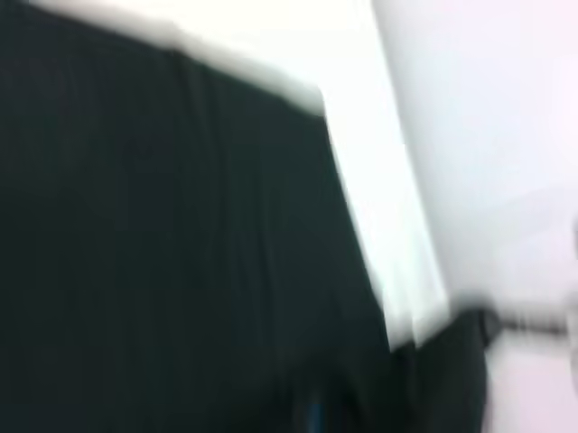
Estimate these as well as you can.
Prompt: Say which is nearer to the lens: the surface at (509, 15) or the surface at (200, 148).
Response: the surface at (200, 148)

Prompt: Compare the surface at (389, 166) with the surface at (249, 178): which one is closer to the camera?
Response: the surface at (249, 178)

Prompt: How far back from the lens is the surface at (401, 262)? No need to be exact.
Response: 72 cm

